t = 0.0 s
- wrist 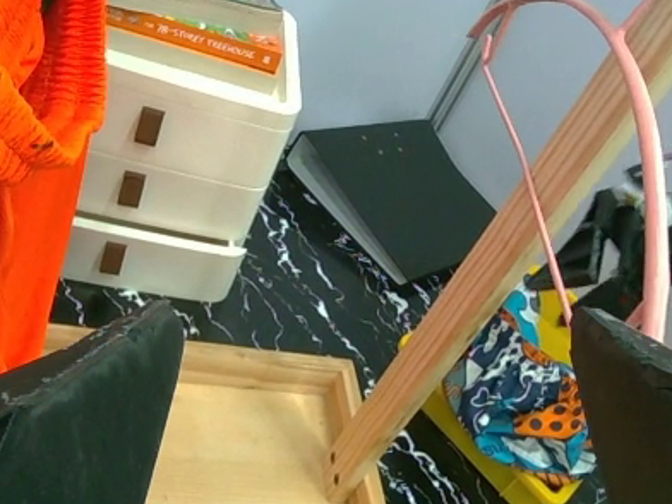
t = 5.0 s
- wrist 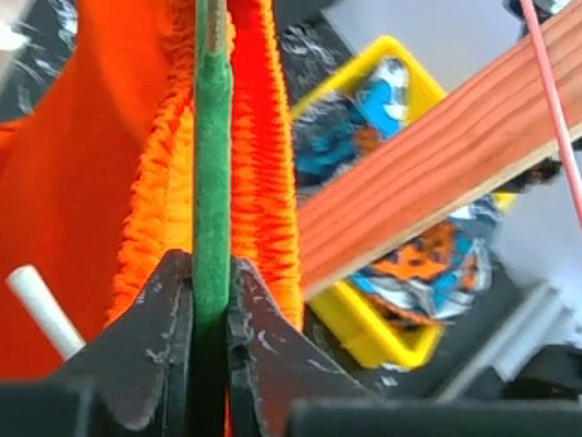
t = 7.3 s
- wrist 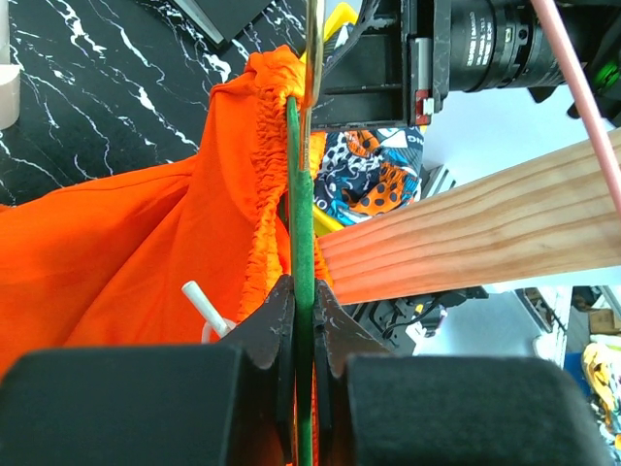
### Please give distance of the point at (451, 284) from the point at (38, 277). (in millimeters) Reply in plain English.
Roughly 322 mm.

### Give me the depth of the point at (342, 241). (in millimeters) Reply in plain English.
Roughly 229 mm.

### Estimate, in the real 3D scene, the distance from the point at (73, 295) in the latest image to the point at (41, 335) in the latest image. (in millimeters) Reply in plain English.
I get 39 mm.

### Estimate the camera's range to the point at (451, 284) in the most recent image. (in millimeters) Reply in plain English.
I'd say 186 mm.

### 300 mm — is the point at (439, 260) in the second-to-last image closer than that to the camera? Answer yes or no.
no

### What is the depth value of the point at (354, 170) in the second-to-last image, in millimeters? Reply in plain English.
Depth: 388 mm.

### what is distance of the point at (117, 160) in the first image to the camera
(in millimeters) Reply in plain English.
Estimated at 664 mm.

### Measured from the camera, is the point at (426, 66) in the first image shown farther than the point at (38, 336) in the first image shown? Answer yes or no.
yes

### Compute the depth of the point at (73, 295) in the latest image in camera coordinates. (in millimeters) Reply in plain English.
Roughly 329 mm.

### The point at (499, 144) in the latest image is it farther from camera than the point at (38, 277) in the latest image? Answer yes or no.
yes

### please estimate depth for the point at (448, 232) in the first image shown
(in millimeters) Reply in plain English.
1059 mm or so.

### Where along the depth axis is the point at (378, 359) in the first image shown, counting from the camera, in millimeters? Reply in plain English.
Looks like 824 mm.

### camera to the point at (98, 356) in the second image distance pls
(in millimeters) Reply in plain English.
Its depth is about 89 mm.

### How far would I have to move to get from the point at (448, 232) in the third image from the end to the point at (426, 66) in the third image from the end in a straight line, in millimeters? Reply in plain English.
Best guess: 308 mm.

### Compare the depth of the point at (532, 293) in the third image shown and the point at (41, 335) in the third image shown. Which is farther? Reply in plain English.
I'd go with the point at (532, 293) in the third image shown.

